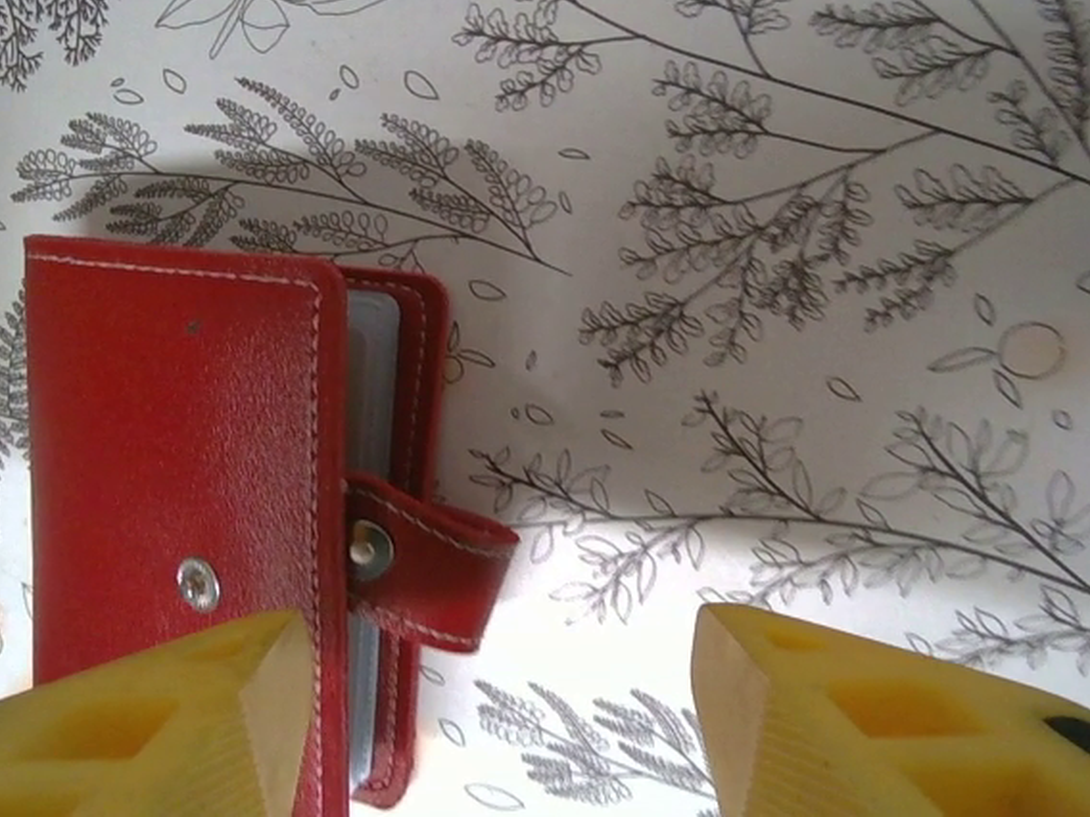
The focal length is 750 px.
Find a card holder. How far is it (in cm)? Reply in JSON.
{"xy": [200, 501], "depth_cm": 11.4}
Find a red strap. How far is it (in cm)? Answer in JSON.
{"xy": [434, 597], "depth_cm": 11.5}
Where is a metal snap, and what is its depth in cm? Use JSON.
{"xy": [194, 576], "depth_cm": 11.6}
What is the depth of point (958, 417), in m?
0.12
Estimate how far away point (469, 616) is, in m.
0.12
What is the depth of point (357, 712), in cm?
13.1
